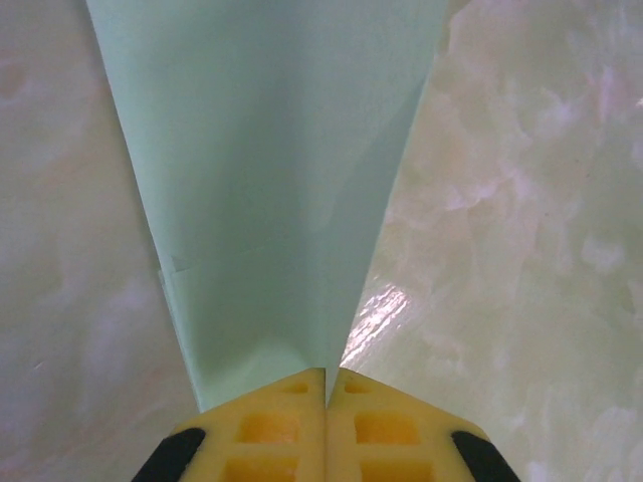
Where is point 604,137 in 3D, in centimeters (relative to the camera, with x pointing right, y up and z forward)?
(11.2, 4.1, 15.5)

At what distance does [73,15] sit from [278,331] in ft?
0.280

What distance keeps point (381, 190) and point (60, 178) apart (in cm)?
8.2

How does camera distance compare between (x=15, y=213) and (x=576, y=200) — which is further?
(x=576, y=200)

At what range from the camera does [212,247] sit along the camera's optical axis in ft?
0.309

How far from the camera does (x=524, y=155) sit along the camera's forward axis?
5.35 inches

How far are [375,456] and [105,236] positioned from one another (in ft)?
0.223

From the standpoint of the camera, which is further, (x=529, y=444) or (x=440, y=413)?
(x=529, y=444)

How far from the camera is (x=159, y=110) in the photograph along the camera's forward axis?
0.290 feet

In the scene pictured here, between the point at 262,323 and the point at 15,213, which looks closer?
the point at 15,213

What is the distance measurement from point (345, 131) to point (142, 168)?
61mm

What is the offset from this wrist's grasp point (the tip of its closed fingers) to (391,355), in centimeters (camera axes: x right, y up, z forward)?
(1.9, -0.3, 1.6)

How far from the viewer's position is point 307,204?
113mm

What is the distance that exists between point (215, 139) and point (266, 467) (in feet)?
0.232

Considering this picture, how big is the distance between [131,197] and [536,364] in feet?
0.446

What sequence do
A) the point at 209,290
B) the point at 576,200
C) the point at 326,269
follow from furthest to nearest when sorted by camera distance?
the point at 576,200, the point at 326,269, the point at 209,290

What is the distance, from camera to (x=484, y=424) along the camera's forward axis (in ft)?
0.410

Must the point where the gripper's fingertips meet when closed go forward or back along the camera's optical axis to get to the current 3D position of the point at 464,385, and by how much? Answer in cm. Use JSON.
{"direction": "forward", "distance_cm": 2.7}

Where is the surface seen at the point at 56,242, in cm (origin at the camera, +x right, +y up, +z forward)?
(-5.4, 0.0, 8.0)

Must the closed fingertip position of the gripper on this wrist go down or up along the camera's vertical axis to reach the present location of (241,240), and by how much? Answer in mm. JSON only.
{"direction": "up", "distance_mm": 30}

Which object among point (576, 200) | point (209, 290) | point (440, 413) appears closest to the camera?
point (440, 413)

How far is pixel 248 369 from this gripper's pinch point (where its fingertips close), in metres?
0.020

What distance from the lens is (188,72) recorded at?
91mm

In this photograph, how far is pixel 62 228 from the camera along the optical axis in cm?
8.0

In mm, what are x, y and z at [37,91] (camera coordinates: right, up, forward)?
(-58, 30, 79)

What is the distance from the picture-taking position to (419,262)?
11.6 cm

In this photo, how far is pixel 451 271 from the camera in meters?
0.121
